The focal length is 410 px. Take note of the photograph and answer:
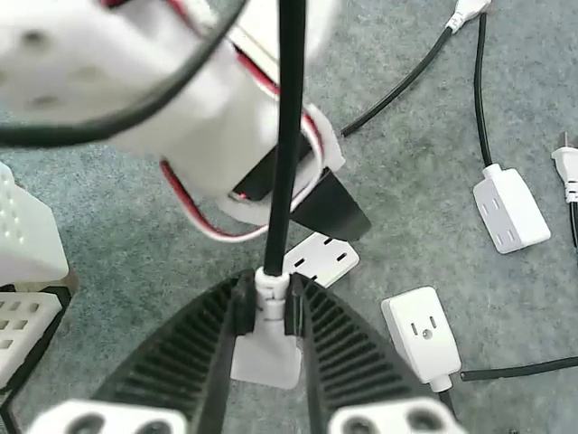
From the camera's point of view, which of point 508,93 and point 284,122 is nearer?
point 284,122

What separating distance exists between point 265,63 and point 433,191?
18.6 centimetres

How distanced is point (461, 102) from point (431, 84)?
0.083 feet

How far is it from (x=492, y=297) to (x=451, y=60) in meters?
0.175

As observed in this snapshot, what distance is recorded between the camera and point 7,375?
204mm

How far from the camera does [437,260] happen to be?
266mm

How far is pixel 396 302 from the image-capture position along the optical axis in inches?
9.30

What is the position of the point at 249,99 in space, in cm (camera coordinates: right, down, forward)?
(-1.5, -3.6, 12.4)

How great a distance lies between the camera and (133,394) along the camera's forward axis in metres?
0.080

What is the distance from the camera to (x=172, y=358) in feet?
0.296

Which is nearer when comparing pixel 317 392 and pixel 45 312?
pixel 317 392

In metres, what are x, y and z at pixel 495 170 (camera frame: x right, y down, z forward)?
(0.127, -0.030, 0.263)

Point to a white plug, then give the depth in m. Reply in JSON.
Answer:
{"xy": [266, 352], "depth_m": 0.132}

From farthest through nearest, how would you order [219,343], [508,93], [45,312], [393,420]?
[508,93], [45,312], [219,343], [393,420]

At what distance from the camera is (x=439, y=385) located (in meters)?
0.231

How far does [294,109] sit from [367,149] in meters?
0.196

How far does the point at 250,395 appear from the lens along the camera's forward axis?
0.756 feet

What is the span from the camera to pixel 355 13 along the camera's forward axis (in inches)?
12.07
